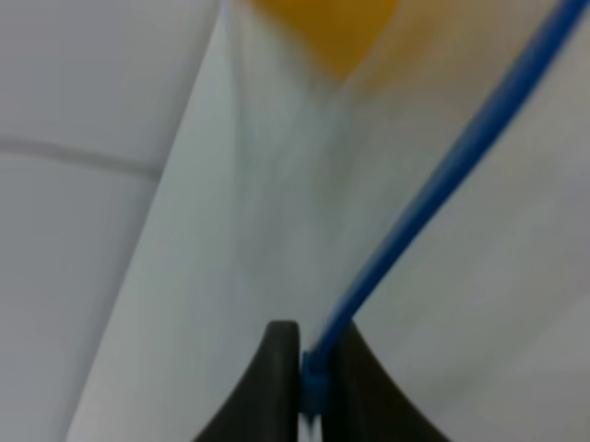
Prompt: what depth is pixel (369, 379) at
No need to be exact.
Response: 10 cm

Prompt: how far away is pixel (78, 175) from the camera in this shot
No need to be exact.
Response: 48 cm

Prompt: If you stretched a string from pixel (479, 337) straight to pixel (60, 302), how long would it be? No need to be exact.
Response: 46 cm

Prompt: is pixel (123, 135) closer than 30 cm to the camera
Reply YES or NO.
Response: NO

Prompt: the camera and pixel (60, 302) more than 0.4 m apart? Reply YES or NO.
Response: YES

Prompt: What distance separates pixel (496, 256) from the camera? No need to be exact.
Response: 18 cm

